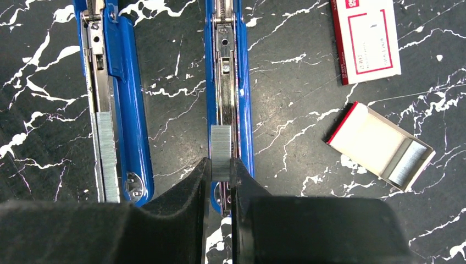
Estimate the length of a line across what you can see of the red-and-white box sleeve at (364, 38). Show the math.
Actual span: about 4.2 cm
Edges: (336, 42), (396, 34)
Span in the image = sqrt((396 - 336)^2 + (42 - 34)^2) = 61 px
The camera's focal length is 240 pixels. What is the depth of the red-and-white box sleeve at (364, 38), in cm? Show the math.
Depth = focal length * actual span / span in the image = 240 * 4.2 / 61 = 16.5 cm
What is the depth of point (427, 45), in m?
0.18
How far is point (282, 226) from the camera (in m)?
0.03
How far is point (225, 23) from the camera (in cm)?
15.9
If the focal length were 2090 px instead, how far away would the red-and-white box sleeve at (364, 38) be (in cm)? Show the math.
Depth = focal length * actual span / span in the image = 2090 * 4.2 / 61 = 143.9 cm
